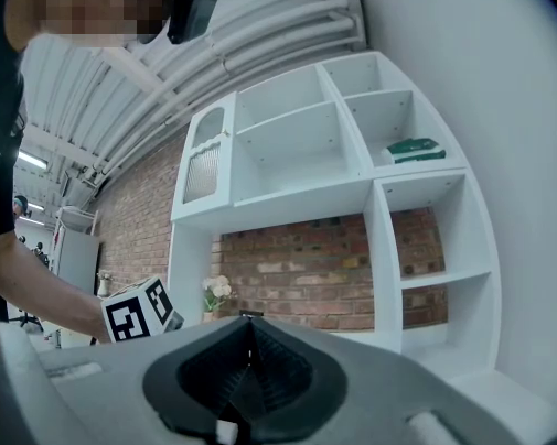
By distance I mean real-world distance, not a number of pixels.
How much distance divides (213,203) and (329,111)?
1.778 ft

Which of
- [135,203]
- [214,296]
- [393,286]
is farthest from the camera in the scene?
[135,203]

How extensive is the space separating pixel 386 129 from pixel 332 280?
26.91 inches

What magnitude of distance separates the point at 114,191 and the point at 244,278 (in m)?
2.877

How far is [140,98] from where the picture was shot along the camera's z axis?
1.371 m

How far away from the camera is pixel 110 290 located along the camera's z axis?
1.223m

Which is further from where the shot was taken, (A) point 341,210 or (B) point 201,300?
(B) point 201,300

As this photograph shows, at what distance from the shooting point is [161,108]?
4.093ft

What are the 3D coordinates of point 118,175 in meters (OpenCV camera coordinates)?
(-2.721, -0.875, 2.060)

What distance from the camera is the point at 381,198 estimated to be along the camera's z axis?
39.0 centimetres

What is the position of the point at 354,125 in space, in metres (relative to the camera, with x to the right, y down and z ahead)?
(0.241, -0.299, 0.469)

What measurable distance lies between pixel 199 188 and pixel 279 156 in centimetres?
40.9

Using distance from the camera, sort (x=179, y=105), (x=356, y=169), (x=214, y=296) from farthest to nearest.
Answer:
(x=179, y=105), (x=214, y=296), (x=356, y=169)

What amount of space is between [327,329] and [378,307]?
254 mm

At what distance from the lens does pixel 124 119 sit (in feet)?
5.017

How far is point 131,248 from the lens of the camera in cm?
124.3

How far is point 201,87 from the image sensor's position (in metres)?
1.159

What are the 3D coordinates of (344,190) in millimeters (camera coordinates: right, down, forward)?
(188, -92, 465)

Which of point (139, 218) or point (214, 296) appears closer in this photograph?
point (214, 296)

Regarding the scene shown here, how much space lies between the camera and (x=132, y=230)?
1317 millimetres

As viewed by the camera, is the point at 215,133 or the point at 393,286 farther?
the point at 215,133

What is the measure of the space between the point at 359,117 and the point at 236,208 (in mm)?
587

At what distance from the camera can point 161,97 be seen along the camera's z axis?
3.839 feet
